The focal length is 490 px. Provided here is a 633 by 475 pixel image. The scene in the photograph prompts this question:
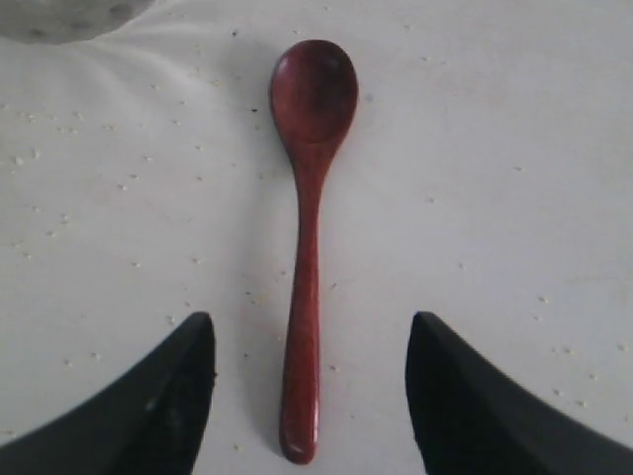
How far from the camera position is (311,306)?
20.5cm

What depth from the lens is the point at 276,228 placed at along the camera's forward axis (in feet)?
0.72

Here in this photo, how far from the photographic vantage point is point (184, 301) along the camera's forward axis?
0.21 meters

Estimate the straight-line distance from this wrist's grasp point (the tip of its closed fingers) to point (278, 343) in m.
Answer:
0.09

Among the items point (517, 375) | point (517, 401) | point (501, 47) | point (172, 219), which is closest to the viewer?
point (517, 401)

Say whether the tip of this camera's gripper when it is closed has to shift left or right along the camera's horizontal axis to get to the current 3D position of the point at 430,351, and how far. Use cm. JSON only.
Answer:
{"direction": "right", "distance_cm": 2.4}

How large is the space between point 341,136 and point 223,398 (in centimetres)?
12.5

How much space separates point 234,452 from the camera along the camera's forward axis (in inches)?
7.52

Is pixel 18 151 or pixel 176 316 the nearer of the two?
pixel 176 316

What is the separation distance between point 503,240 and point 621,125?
0.09 metres

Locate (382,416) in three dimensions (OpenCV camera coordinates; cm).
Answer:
(2.7, 8.0, 19.6)

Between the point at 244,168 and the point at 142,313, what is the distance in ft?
0.26

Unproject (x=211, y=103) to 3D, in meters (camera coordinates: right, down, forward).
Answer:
(-0.051, -0.056, 0.242)

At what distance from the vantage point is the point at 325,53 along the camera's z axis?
233 mm

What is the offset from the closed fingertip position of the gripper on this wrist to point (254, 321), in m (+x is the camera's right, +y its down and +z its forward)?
(-0.025, 0.013, 0.087)

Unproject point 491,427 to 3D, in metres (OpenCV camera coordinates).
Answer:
(0.026, 0.031, 0.073)

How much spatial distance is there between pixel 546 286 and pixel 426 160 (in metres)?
0.08

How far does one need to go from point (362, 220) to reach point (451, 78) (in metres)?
0.09

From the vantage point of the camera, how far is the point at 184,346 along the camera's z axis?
95 mm

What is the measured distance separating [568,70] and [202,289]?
0.685ft

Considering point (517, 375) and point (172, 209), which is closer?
point (517, 375)

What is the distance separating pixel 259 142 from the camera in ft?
0.77

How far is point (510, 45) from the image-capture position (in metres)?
0.25

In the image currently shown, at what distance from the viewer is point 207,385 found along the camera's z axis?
109mm

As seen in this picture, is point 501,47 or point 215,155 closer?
point 215,155

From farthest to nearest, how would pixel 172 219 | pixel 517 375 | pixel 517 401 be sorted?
pixel 172 219, pixel 517 375, pixel 517 401

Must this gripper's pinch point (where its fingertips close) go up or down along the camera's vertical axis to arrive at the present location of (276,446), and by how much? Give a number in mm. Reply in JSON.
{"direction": "down", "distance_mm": 58}
